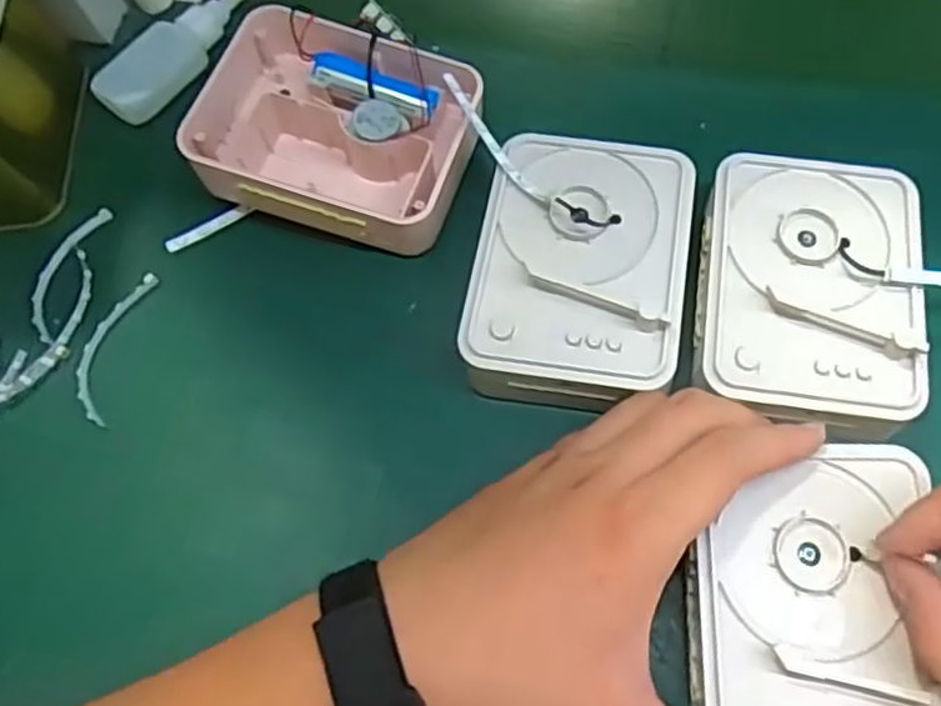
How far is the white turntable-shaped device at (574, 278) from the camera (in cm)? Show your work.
Opposite edges: (592, 140), (560, 407)
True span ≈ 12.6 cm
Span in the image = √((592 − 560)² + (407 − 140)²) = 269 px
Focal length ≈ 810 px
Distance = focal length × true span / span in the image = 810 × 12.6 / 269 = 37.9 cm
